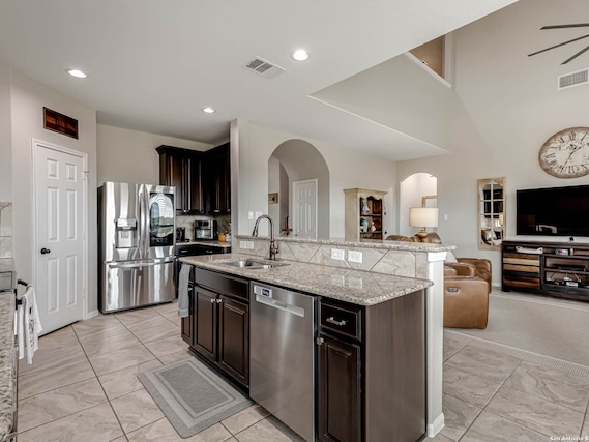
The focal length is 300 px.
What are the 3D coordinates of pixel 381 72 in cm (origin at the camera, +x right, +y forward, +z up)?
(116, 399, 197)

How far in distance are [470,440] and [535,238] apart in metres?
4.75

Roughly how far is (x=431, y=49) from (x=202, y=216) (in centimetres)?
523

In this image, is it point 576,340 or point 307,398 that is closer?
point 307,398

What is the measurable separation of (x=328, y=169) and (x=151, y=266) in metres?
3.23

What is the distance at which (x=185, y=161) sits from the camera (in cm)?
505

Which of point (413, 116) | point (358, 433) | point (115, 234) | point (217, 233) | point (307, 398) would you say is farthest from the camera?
point (217, 233)

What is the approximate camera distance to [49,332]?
11.1 feet

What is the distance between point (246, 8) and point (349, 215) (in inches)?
167

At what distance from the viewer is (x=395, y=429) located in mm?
1518

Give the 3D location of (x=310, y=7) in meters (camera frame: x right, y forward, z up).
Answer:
(0.10, 1.91, 1.35)

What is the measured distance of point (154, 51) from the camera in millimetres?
2445

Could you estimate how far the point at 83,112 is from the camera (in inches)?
147

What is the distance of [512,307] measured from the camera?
418 centimetres

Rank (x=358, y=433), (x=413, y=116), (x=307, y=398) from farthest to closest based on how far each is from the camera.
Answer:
(x=413, y=116), (x=307, y=398), (x=358, y=433)

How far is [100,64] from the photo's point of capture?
269 centimetres

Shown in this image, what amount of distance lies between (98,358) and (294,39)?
3.15m

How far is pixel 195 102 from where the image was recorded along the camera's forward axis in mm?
3526

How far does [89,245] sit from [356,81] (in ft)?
12.8

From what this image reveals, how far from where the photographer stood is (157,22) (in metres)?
2.08

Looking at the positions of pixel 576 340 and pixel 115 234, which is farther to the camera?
pixel 115 234

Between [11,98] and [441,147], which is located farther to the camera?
[441,147]

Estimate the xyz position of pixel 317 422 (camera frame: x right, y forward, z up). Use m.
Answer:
(0.12, 1.59, -1.06)
